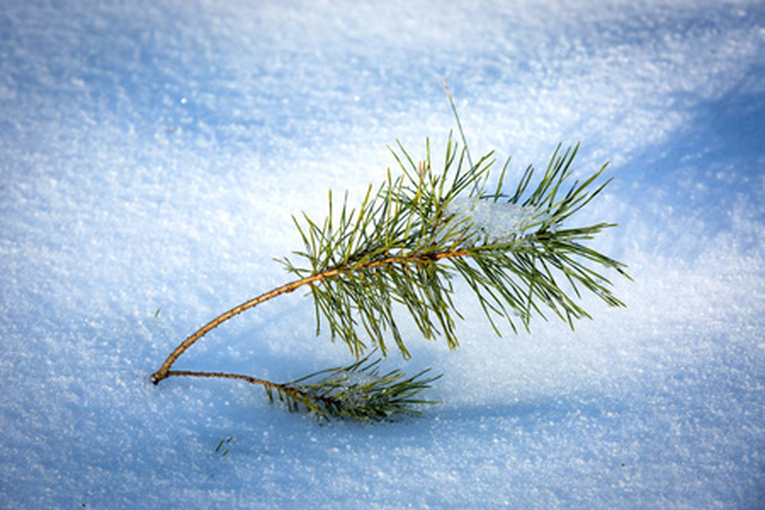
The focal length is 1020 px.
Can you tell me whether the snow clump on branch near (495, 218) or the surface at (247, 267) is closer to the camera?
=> It's the snow clump on branch near (495, 218).
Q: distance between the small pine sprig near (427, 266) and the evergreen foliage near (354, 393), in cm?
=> About 7.4 centimetres.
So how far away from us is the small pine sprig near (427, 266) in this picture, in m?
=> I'd say 0.454 metres.
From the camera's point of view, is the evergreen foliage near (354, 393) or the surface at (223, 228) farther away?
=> The surface at (223, 228) is the more distant one.
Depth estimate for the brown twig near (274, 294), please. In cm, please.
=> About 47.0 centimetres from the camera.
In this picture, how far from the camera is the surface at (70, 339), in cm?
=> Maybe 51.7 centimetres.
